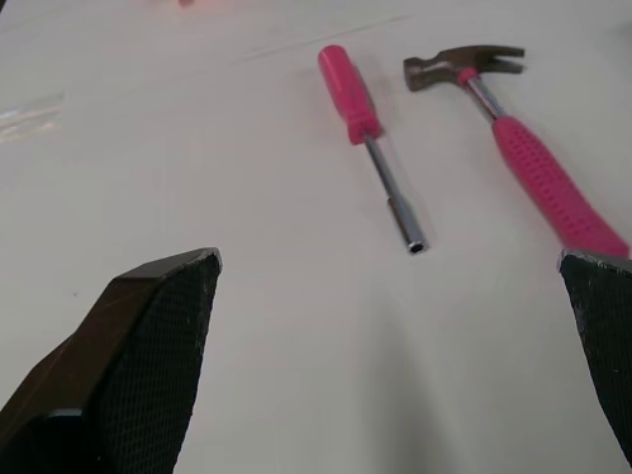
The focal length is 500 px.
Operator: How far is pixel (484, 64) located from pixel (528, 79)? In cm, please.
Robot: Close to 2.8 cm.
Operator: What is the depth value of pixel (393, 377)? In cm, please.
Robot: Its depth is about 18.4 cm.
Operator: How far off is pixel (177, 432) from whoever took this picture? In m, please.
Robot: Maybe 0.080 m.
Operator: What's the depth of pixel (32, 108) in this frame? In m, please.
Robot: I'd say 0.391 m.
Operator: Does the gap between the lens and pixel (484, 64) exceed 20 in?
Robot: nope
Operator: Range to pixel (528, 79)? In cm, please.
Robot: About 28.3 cm.
